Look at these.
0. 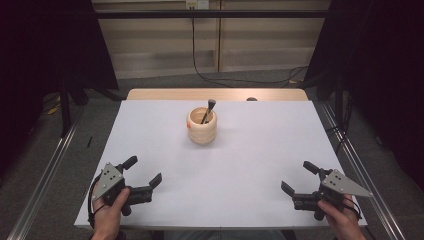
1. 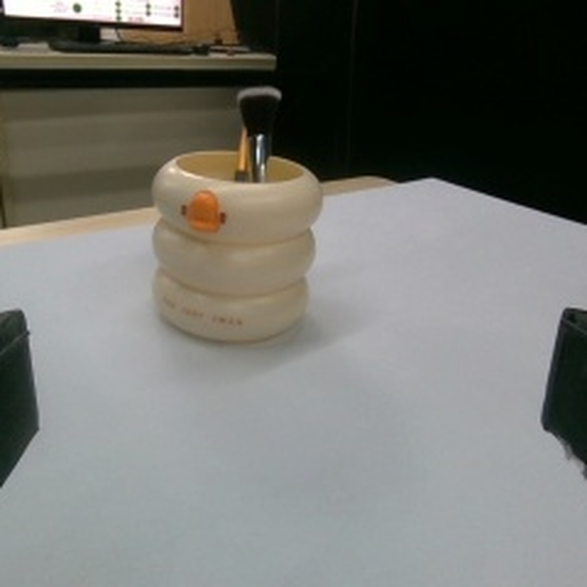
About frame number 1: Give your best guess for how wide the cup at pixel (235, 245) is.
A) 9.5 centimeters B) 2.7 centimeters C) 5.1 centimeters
A

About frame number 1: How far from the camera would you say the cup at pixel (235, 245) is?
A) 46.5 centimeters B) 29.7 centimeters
B

